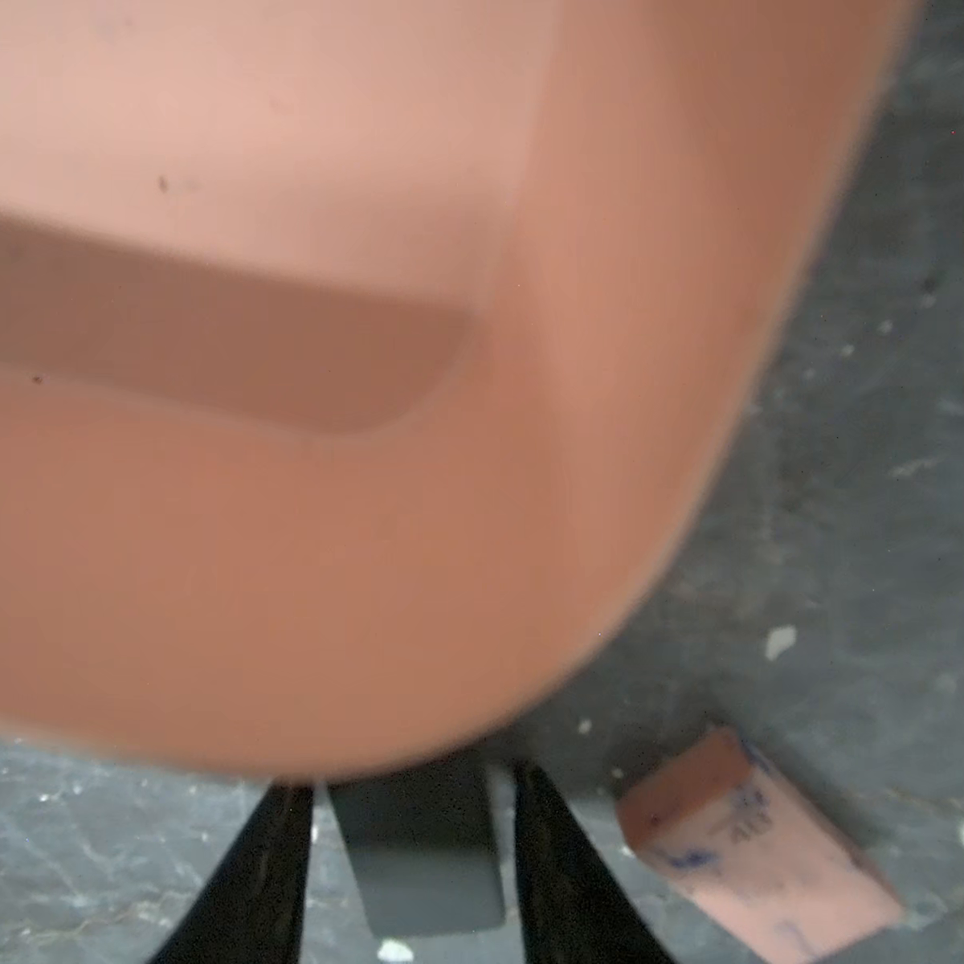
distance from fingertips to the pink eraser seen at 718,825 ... 4.8 cm
